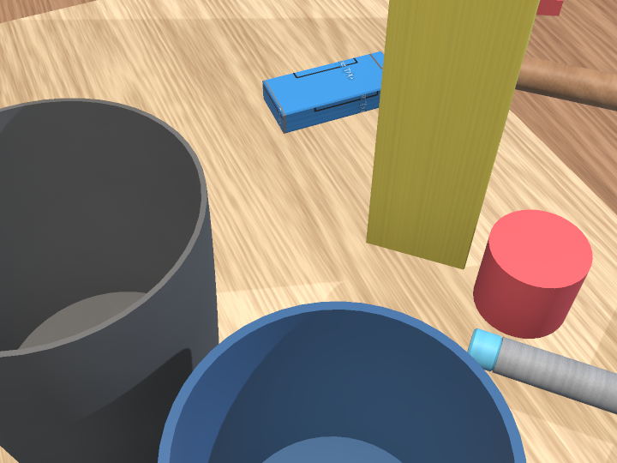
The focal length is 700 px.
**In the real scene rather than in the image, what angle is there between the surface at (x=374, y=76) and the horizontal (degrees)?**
0 degrees

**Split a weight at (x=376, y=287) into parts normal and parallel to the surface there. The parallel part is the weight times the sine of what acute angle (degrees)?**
0 degrees

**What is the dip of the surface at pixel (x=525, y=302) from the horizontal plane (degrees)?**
90 degrees

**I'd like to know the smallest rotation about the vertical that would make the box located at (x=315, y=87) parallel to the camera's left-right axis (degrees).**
22 degrees

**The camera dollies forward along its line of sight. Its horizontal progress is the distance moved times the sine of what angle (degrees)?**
41 degrees

